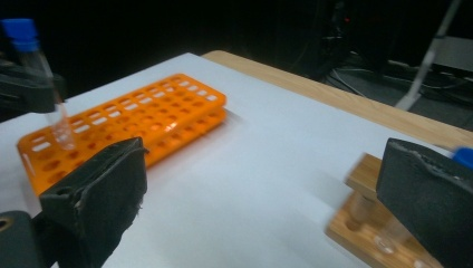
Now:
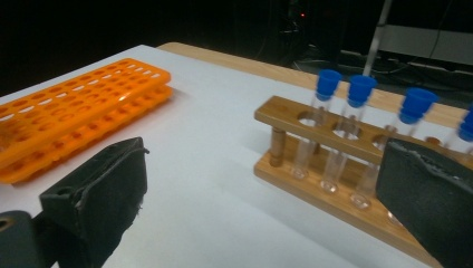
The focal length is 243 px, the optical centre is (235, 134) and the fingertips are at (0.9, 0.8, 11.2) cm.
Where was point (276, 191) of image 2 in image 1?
[353, 261]
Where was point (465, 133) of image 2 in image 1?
out of view
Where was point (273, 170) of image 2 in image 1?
[352, 235]
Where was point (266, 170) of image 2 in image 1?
[342, 234]
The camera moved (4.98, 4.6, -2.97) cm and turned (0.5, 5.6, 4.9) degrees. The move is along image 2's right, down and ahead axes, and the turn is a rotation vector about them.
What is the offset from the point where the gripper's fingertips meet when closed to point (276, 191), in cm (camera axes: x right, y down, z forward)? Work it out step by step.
In image 1: (353, 261)
Lens distortion: small
Without the rotation = (353, 261) rotated by (-0.5, -5.6, -4.9) degrees = (335, 249)
Shift in x = 335 − 276 = 59 px
Pixels from centre = 335 − 235 = 100 px
Depth = (focal length × move right − pixels from centre × move ahead) ÷ shift = (243 × 4.98 − 100 × (-2.97)) ÷ 59 = (1210.14 − (-297)) ÷ 59 = 1507.14 ÷ 59 = 25.5 cm
Right of the camera = (x − centre x) × depth ÷ focal length = (276 − 235) × 25.5 ÷ 243 = 4.3 cm
Down from the camera = (y − centre y) × depth ÷ focal length = (191 − 134) × 25.5 ÷ 243 = 6.0 cm
Offset = (right, down, depth) − fingertips = (4.3, 6.0, 25.5) − (0.9, 0.8, 11.2) = (3.4, 5.2, 14.3) cm
If I closed now, would that point be between the fingertips? no
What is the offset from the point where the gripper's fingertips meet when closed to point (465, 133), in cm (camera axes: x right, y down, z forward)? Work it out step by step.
In image 1: out of view, so can't triangulate
Depth by eye ≈ 14.1 cm
Right of the camera ≈ 13.5 cm
Down from the camera ≈ -0.1 cm
Offset = (right, down, depth) − fingertips = (13.5, -0.1, 14.1) − (0.9, 0.8, 11.2) = (12.6, -0.9, 2.9) cm
If I closed now, would that point be between the fingertips? no
